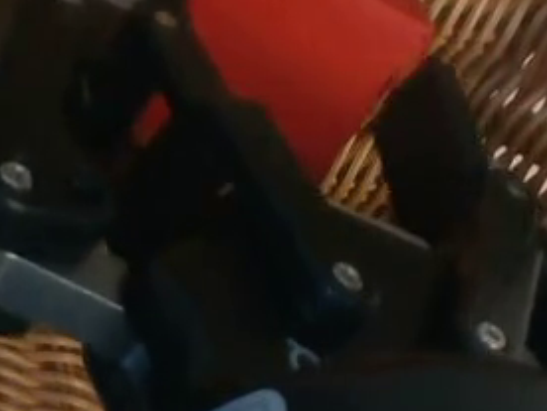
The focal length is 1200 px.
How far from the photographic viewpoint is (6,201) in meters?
0.143

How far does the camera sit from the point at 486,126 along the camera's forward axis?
1.027ft

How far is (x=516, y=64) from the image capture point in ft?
1.011

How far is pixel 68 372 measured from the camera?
0.342m

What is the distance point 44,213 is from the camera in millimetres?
146

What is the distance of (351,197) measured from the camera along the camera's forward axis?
1.083 ft
